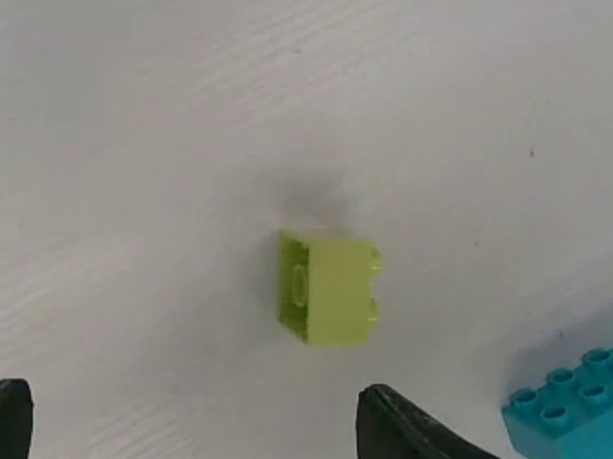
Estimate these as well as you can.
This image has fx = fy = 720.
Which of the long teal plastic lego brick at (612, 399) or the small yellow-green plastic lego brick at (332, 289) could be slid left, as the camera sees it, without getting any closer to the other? The small yellow-green plastic lego brick.
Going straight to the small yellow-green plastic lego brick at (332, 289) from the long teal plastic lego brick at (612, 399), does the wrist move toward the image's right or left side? Left.
